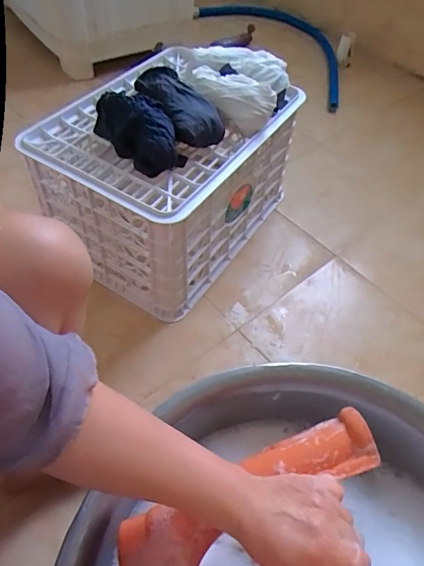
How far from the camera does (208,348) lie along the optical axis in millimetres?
782

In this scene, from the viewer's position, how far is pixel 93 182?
623 millimetres

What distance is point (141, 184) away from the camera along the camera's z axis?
0.652 m

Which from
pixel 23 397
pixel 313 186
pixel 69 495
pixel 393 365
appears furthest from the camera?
pixel 313 186

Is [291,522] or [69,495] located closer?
[291,522]

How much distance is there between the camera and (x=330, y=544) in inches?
12.59

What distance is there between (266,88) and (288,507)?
2.055 ft

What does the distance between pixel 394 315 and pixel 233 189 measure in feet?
1.379

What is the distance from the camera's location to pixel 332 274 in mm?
884

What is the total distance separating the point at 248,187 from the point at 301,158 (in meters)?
0.384

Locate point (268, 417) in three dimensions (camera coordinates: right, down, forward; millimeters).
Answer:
(86, 204, 627)

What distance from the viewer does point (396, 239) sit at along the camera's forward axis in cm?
103.3

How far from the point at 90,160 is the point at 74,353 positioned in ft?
1.426

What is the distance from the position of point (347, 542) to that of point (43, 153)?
2.141 ft

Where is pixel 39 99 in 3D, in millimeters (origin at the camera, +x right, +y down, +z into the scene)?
(-490, -521, 1174)

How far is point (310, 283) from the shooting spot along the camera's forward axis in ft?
2.849

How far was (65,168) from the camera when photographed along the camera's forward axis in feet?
2.095

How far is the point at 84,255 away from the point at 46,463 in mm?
174

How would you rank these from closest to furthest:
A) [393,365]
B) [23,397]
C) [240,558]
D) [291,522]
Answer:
[23,397] → [291,522] → [240,558] → [393,365]

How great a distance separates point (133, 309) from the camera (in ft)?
2.633

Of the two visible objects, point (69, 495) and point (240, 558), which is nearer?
point (240, 558)

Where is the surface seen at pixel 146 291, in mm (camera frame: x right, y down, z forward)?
(-122, 16, 776)

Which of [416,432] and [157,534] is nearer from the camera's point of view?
[157,534]
